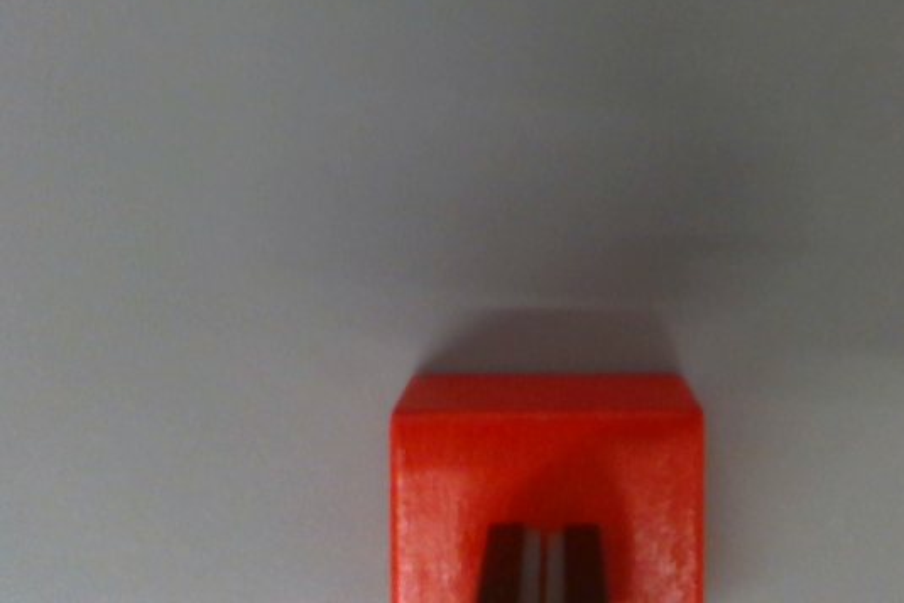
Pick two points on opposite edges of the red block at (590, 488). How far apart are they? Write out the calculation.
Actual size ≈ 4.3 cm
Edge pixels: (392, 488), (702, 488)
Size in pixels = 702 - 392 = 310 px
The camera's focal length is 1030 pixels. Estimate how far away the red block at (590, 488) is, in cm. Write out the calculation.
Distance from the camera = focal length · actual size / size in pixels = 1030 · 4.3 / 310 = 14.3 cm
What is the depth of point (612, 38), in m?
0.157
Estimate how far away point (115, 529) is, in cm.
16.2
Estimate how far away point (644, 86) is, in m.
0.157
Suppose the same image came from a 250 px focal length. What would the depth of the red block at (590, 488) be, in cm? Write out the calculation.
Distance from the camera = focal length · actual size / size in pixels = 250 · 4.3 / 310 = 3.5 cm
